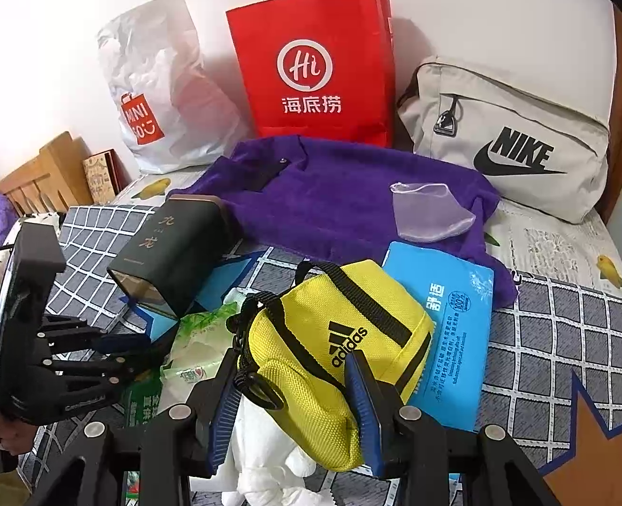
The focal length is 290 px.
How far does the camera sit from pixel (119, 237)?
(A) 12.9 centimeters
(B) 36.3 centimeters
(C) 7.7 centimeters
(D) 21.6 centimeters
(B) 36.3 centimeters
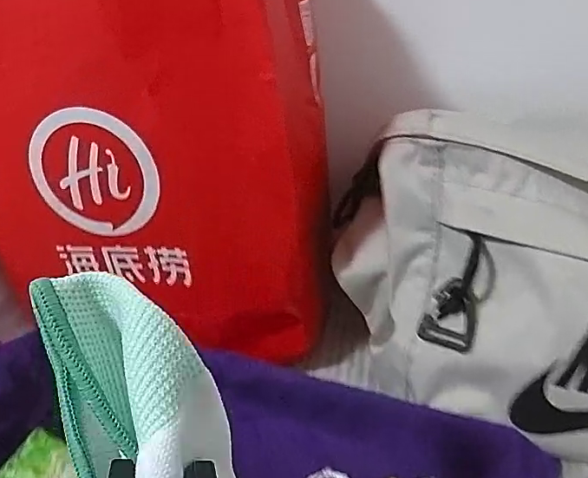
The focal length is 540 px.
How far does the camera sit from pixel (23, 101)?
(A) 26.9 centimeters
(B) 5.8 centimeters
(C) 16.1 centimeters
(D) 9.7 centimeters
(A) 26.9 centimeters
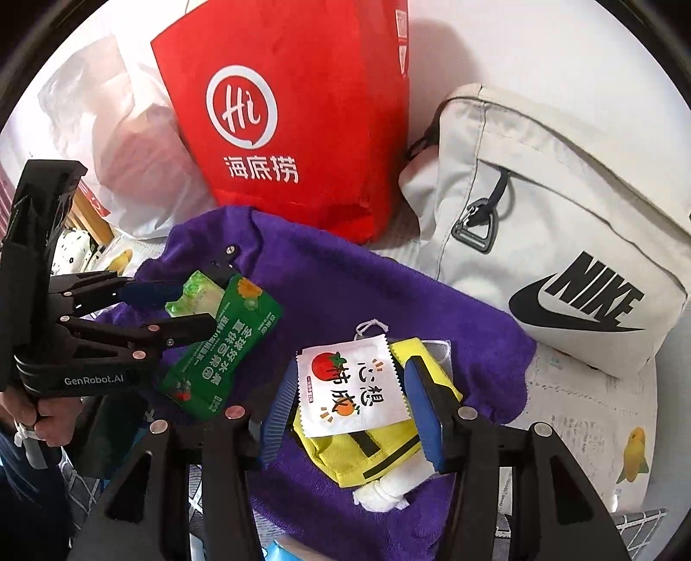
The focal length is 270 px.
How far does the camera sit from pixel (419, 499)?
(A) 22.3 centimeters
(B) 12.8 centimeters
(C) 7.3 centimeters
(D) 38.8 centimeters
(B) 12.8 centimeters
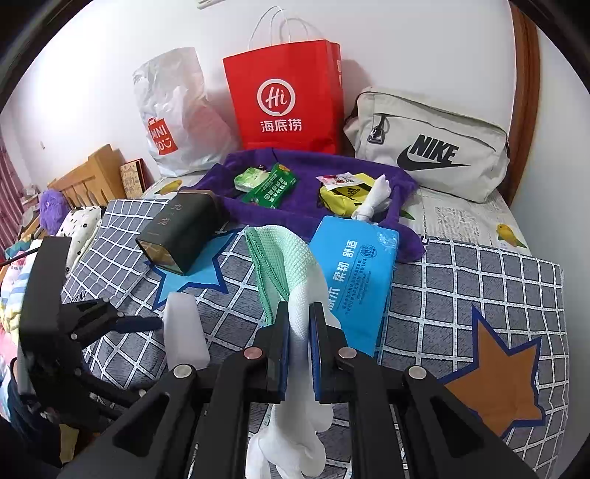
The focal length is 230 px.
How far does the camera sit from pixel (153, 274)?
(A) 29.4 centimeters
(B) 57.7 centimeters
(A) 29.4 centimeters
